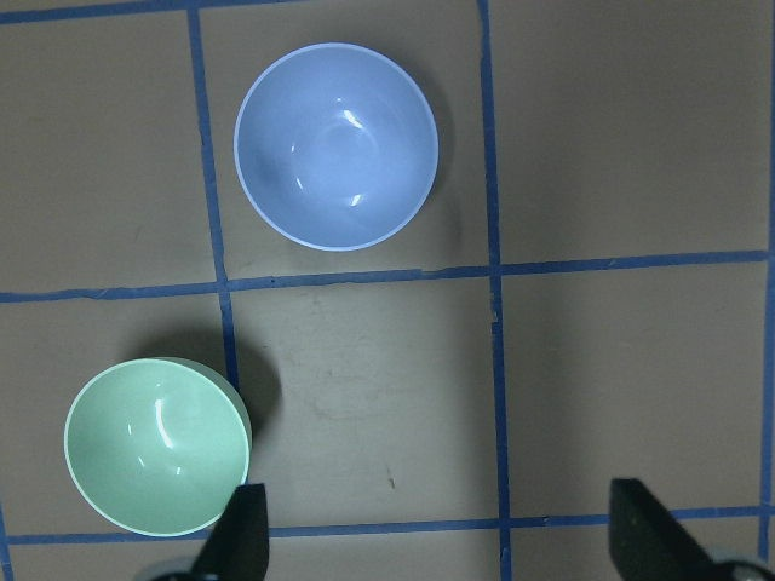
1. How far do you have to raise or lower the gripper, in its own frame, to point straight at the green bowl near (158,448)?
4.8 inches down.
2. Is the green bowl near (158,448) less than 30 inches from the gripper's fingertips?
Yep.
